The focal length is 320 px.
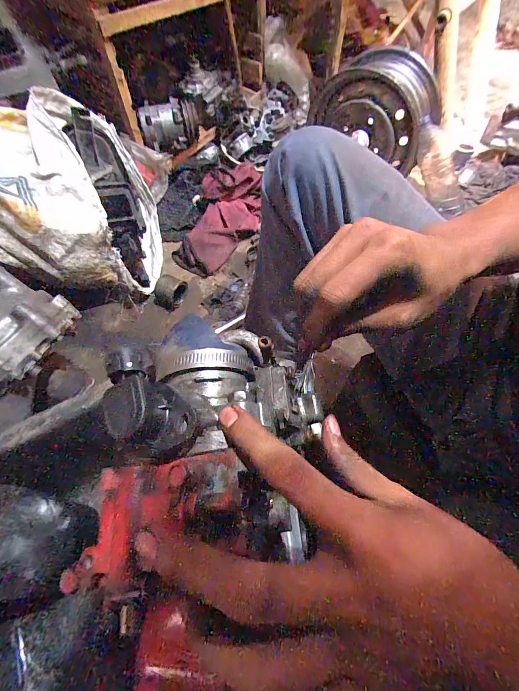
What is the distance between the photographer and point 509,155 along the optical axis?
1.03 meters

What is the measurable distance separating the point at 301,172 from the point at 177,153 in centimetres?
85.6

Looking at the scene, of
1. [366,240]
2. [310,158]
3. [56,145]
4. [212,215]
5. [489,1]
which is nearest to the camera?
[366,240]

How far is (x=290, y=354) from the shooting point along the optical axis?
0.22m

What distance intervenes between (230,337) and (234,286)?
633mm

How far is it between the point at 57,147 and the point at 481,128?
172.0cm

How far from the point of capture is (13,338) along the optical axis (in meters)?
0.43

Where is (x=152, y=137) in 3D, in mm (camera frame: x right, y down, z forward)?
(-339, -661, 1004)

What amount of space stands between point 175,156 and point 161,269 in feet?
1.41

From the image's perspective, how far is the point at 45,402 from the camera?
0.48 metres

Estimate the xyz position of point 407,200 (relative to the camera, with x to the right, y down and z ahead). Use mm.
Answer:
(185, -180, 393)

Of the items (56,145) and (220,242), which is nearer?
(56,145)

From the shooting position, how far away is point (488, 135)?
105.8 centimetres

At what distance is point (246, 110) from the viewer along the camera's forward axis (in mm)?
1041

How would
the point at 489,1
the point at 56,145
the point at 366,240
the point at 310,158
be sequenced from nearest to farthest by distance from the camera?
the point at 366,240 → the point at 310,158 → the point at 56,145 → the point at 489,1

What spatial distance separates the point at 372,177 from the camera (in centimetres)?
38.7

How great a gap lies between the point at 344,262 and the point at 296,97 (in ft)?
4.06

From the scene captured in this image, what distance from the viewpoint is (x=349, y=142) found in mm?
407

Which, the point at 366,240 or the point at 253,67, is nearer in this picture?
the point at 366,240

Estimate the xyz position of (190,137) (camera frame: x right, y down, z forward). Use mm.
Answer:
(-232, -701, 1063)

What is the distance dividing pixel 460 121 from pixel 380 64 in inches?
33.86

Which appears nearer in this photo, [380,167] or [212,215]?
[380,167]

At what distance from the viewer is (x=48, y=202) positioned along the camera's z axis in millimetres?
681
